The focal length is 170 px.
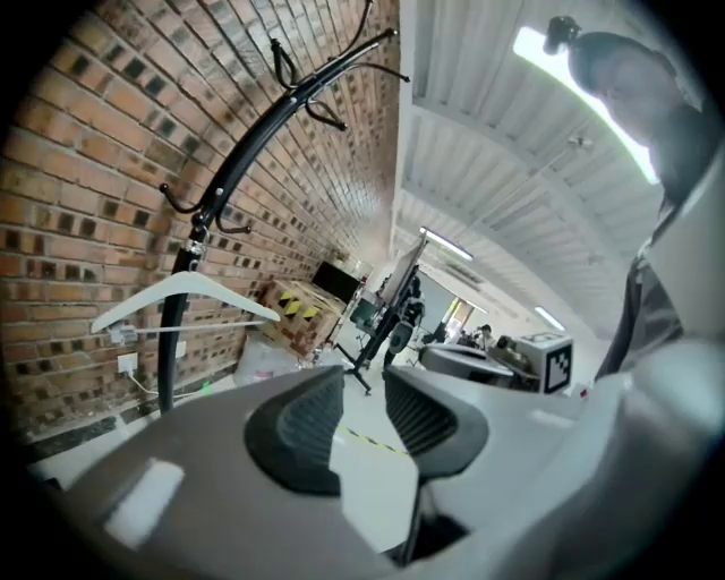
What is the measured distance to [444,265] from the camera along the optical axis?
445.5cm

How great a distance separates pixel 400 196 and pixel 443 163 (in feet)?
4.076

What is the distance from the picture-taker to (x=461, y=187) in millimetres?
2139

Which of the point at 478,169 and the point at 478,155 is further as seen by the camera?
the point at 478,169

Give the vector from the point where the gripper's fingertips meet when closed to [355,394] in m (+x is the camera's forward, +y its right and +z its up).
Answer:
(1.478, -0.113, -1.081)

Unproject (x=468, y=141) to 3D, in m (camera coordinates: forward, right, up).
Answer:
(1.346, 1.116, 1.568)

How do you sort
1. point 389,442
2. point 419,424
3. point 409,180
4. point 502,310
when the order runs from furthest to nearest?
point 502,310
point 409,180
point 389,442
point 419,424

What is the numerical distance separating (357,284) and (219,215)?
1289 millimetres

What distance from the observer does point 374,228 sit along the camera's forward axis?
2518 millimetres

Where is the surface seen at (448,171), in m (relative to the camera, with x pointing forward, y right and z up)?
(1.985, 1.153, 1.591)

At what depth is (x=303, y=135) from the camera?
1.853 feet

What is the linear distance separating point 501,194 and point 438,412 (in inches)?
109.76

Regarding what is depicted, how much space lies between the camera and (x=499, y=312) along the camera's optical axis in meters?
4.124

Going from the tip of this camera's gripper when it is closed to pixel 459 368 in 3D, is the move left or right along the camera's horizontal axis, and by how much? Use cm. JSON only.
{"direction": "right", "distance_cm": 8.3}

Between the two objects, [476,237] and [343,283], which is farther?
[476,237]

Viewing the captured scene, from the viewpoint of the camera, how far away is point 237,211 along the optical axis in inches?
20.91

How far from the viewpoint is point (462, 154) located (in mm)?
1570

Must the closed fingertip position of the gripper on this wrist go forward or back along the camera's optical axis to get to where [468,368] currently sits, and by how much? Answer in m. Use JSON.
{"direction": "forward", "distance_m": 0.031}

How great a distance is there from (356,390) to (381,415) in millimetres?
375

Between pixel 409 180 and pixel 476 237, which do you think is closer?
pixel 409 180

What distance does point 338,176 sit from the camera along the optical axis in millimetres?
982

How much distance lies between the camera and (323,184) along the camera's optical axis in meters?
0.908

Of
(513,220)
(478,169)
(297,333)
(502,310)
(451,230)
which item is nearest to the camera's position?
(297,333)

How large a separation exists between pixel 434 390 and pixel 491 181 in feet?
8.709

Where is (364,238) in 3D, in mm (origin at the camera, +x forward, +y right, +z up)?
(2345, -15, 663)

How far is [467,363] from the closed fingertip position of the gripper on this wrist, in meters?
0.099

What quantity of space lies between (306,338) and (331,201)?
89.5 cm
